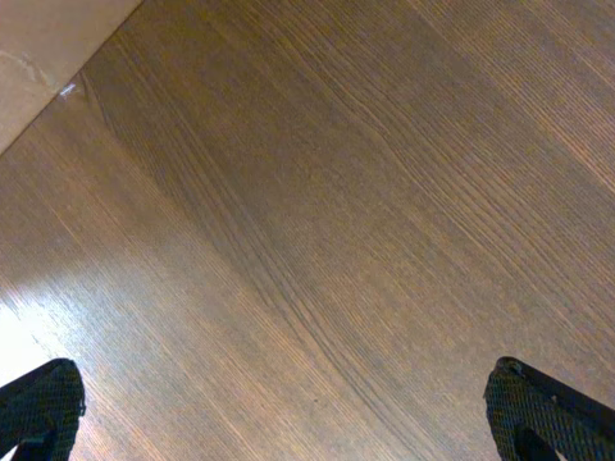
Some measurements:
Checking: how far is the point at (552,94) from my camera right now, in cm? Answer in a sentence. The estimated depth of the point at (552,94) from the camera is 35.6 centimeters.
What is the depth value of the point at (98,194), in cm? Answer in a sentence. The camera sees the point at (98,194) at a depth of 39.9 centimeters.
Find the distance between the point at (126,135) and the camera. Answer in cm. Answer in a sentence. The depth at the point at (126,135) is 39.8 centimeters.
The point at (575,331) is how far from the camera, in cm? Answer in a sentence. In camera coordinates, the point at (575,331) has a depth of 34.7 centimeters.
